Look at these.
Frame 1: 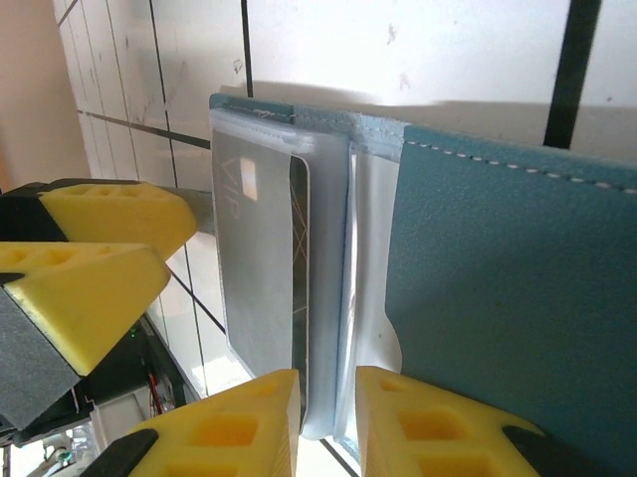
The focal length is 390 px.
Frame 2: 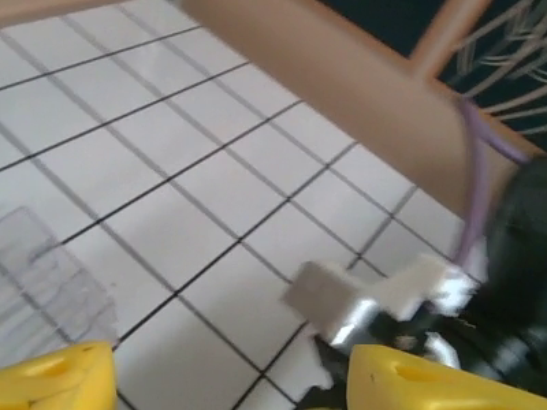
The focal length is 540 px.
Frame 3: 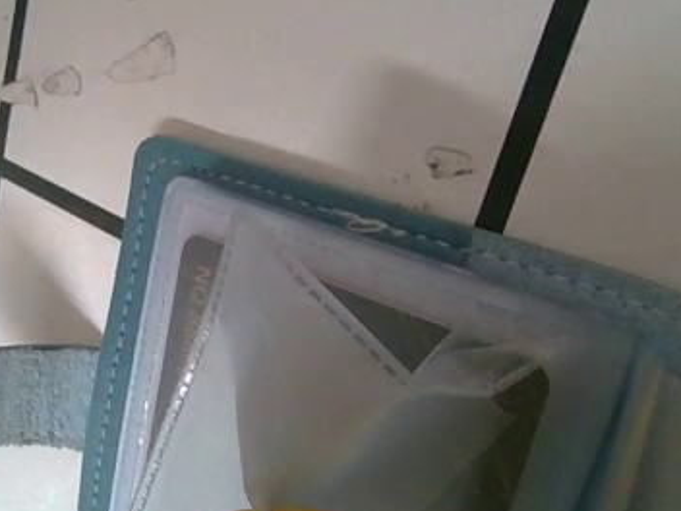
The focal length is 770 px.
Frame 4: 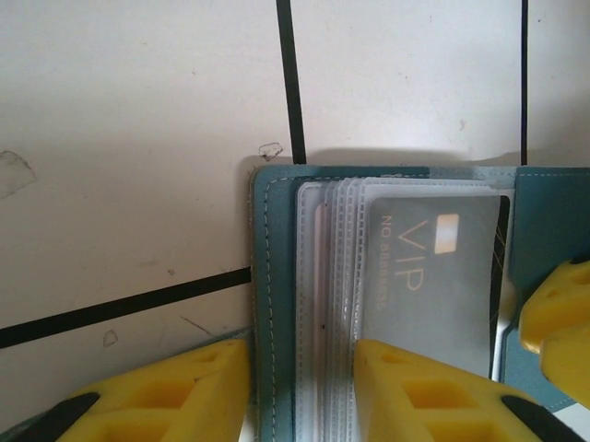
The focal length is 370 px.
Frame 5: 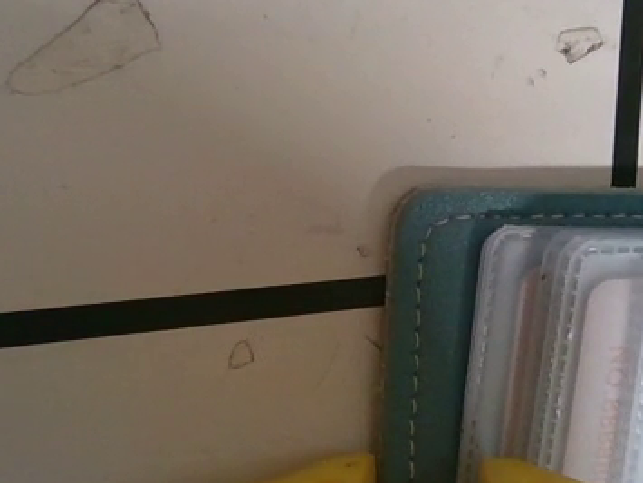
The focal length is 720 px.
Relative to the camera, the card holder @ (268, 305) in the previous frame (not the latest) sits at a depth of 92 mm.
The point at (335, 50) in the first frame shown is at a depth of 93 mm.
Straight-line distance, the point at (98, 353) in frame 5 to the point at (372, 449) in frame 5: 36 mm.
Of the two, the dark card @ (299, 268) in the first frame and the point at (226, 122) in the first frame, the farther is the point at (226, 122) in the first frame.
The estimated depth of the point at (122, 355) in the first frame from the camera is 396 mm.
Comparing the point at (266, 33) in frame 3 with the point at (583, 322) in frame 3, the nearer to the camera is the point at (583, 322) in frame 3.
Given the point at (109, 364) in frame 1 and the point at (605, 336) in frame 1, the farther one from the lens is the point at (109, 364) in frame 1.
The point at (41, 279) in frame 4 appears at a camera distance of 72 mm.
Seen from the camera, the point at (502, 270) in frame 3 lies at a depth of 97 mm.
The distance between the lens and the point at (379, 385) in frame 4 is 67 mm.
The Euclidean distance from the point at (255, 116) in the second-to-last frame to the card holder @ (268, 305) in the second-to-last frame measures 47 mm.
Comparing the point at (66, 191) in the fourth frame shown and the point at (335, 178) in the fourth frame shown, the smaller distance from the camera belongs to the point at (66, 191) in the fourth frame shown.
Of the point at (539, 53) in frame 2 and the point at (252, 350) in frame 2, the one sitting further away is the point at (539, 53) in frame 2.
